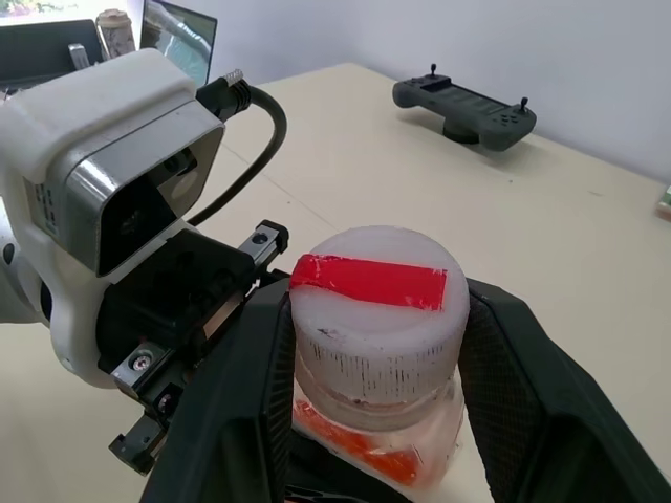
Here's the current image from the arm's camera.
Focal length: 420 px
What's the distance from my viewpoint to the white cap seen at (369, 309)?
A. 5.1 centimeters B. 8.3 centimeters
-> B
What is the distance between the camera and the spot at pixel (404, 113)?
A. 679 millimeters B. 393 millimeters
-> A
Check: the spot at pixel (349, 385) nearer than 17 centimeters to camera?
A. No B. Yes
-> B
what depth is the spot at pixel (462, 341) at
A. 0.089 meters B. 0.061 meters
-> A
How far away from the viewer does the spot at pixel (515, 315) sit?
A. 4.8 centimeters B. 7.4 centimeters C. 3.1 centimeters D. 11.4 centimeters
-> B
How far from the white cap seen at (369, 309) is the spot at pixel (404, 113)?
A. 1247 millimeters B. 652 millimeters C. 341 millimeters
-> B
